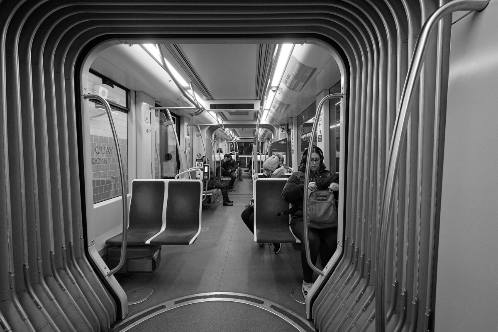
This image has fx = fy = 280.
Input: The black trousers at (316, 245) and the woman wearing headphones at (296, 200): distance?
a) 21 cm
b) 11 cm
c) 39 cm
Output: c
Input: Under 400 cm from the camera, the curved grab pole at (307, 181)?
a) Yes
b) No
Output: a
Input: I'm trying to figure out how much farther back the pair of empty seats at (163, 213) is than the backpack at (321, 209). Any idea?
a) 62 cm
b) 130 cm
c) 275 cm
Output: a
